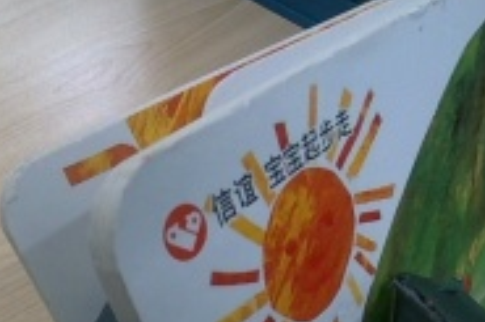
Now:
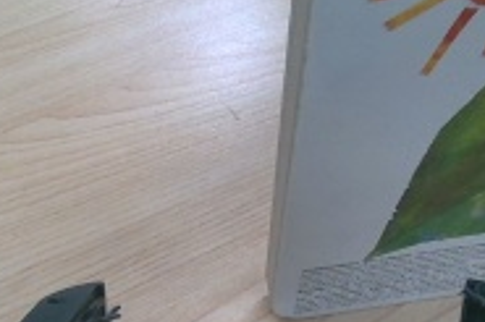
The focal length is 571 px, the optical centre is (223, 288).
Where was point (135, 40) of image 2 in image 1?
out of view
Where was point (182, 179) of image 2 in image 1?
out of view
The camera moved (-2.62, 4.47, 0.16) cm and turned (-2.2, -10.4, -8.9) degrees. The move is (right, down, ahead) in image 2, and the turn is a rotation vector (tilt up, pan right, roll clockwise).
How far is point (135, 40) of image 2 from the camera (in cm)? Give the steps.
Match in image 1: out of view, so can't triangulate
Estimated depth ≈ 23.6 cm
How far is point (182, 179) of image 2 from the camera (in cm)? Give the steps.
Match in image 1: out of view, so can't triangulate
Estimated depth ≈ 19.5 cm
